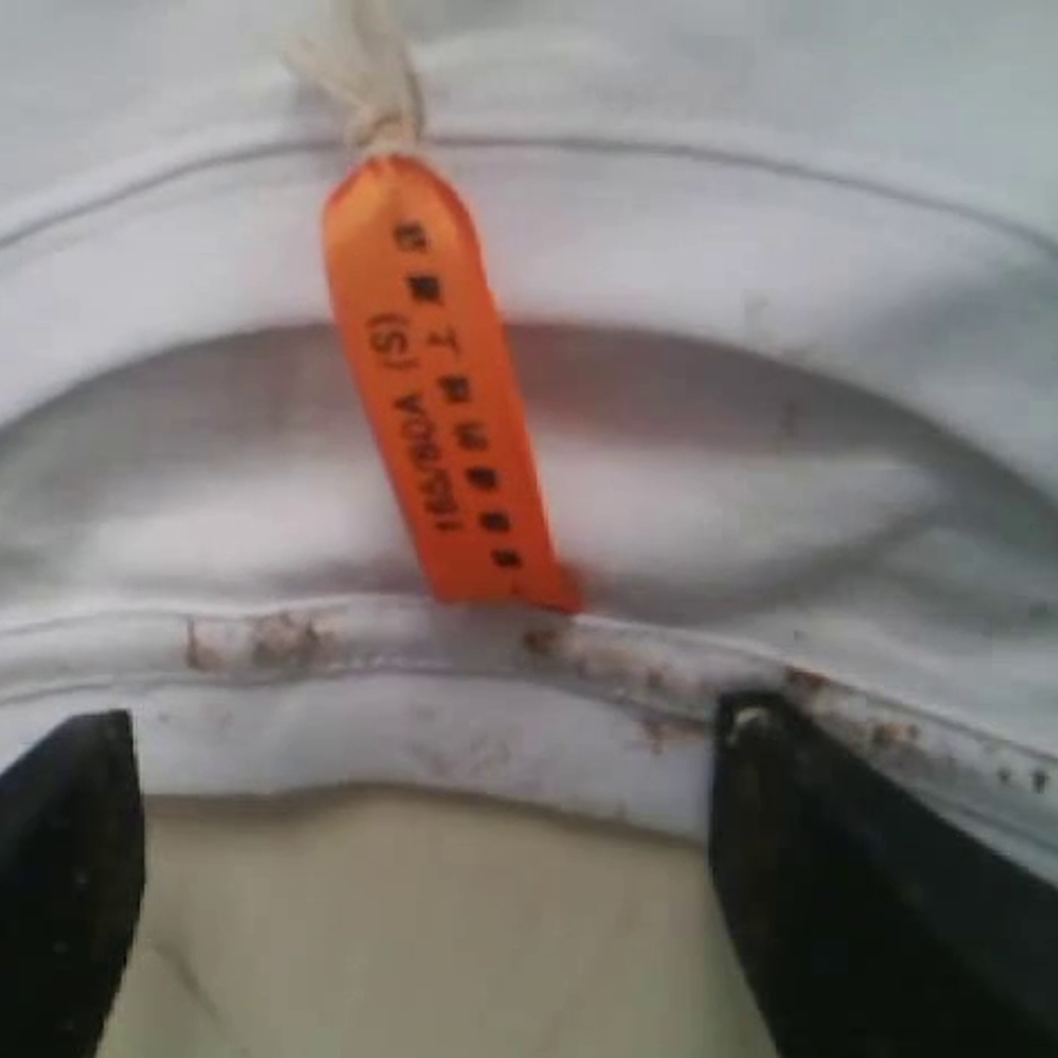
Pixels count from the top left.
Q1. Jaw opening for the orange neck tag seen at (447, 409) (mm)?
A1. 15 millimeters

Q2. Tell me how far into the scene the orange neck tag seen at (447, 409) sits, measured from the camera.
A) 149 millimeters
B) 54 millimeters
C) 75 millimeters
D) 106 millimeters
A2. D

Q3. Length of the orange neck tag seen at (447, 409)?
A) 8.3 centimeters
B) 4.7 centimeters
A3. B

